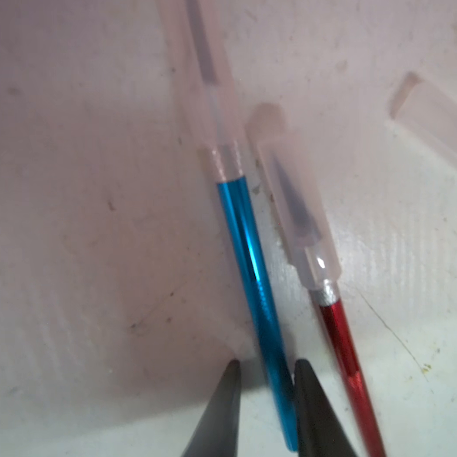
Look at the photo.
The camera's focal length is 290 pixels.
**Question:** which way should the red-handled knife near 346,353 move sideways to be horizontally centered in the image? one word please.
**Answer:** left

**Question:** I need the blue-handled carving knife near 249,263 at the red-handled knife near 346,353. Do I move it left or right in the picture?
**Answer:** right

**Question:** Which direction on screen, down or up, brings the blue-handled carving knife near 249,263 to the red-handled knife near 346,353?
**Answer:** down

